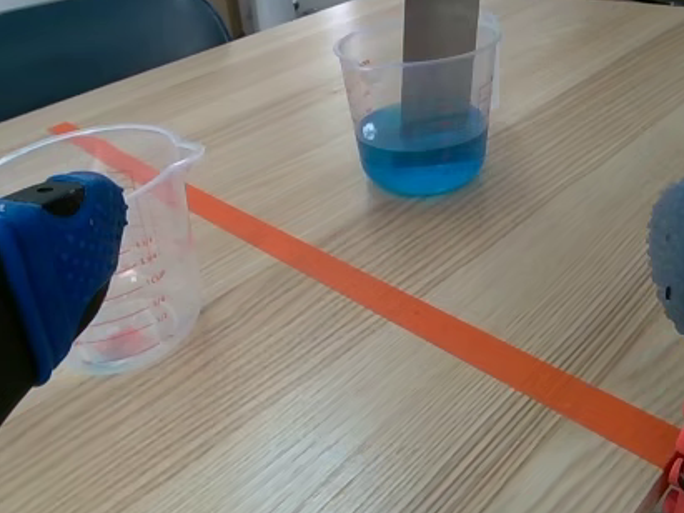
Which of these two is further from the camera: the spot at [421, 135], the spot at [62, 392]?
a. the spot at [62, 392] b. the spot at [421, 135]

b

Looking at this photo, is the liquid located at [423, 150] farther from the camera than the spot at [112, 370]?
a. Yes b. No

a

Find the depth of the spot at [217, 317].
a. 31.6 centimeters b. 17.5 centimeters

a

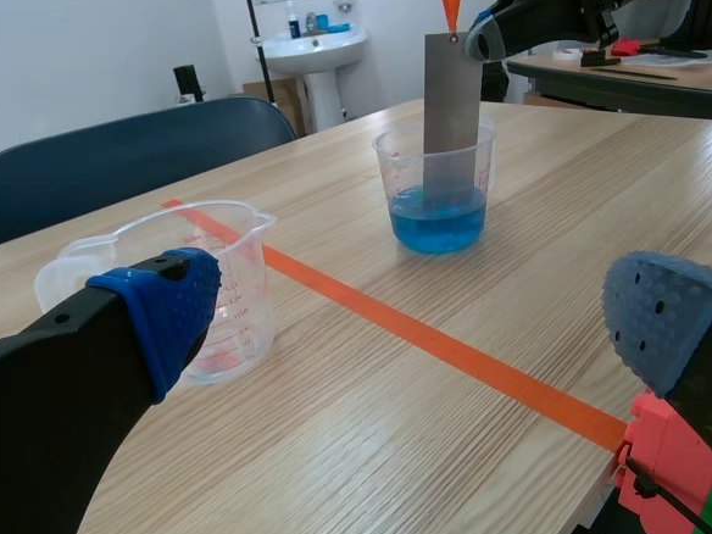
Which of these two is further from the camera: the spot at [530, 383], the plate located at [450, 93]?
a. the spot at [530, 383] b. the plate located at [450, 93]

b

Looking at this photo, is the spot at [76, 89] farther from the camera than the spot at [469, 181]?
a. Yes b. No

a

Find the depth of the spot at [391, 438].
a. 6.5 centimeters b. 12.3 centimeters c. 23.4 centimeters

c

